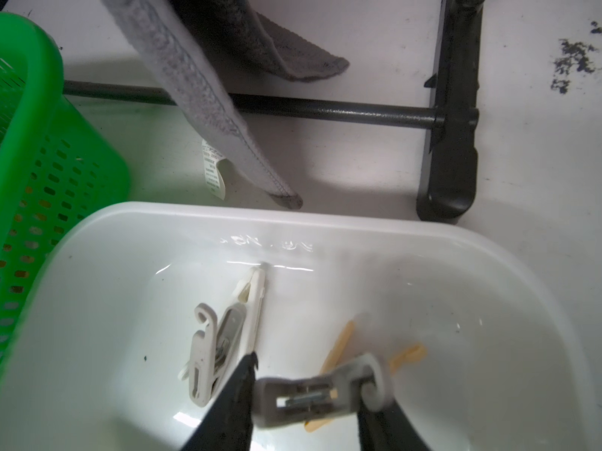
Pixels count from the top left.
How far does the camera sit from pixel <326, 110>?
A) 42.0 centimeters
B) 19.5 centimeters
C) 90.6 centimeters
B)
From the camera, how far is pixel <157, 213>?
A) 13.2 centimeters
B) 6.8 centimeters
A)
From where the camera sits, does pixel <424, 36> lie nearer than pixel <219, 250>?
A) No
B) Yes
A)
